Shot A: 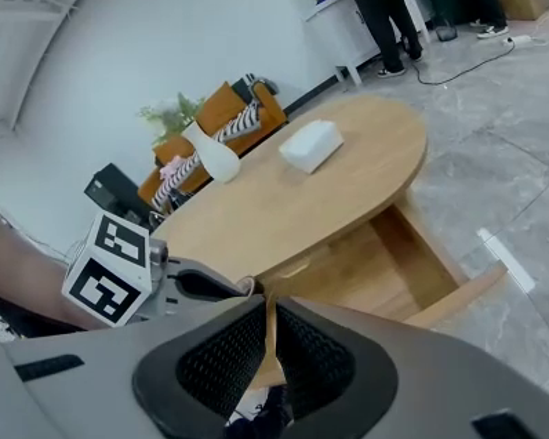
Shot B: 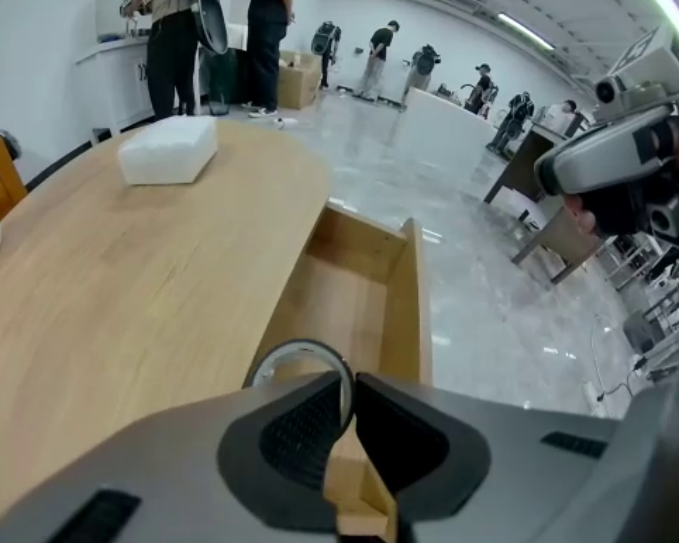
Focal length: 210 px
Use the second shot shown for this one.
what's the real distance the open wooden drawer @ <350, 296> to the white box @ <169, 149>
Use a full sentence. Taking depth into account, the open wooden drawer @ <350, 296> and the white box @ <169, 149> are 28.2 centimetres apart.
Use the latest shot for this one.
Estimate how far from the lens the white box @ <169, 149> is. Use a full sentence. The distance between the lens and the white box @ <169, 149> is 17.1 centimetres.
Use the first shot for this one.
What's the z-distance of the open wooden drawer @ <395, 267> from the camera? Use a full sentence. Measured from the camera, the open wooden drawer @ <395, 267> is 30.0 centimetres away.
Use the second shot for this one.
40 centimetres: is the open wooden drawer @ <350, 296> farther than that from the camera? No
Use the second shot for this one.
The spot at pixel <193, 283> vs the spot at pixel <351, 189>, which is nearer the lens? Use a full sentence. Between the spot at pixel <193, 283> and the spot at pixel <351, 189>, the one more in the foreground is the spot at pixel <193, 283>.
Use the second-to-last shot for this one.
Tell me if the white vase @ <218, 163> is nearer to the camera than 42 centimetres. No
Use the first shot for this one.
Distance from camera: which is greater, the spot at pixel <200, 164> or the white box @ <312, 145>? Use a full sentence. When the spot at pixel <200, 164> and the white box @ <312, 145> are compared by camera distance, the farther is the spot at pixel <200, 164>.
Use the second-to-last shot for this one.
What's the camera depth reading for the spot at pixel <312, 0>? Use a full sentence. From the look of it, the spot at pixel <312, 0> is 142.4 centimetres from the camera.
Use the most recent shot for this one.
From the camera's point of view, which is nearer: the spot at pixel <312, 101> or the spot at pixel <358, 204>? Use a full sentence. Looking at the spot at pixel <312, 101> and the spot at pixel <358, 204>, what sits nearer the lens is the spot at pixel <358, 204>.
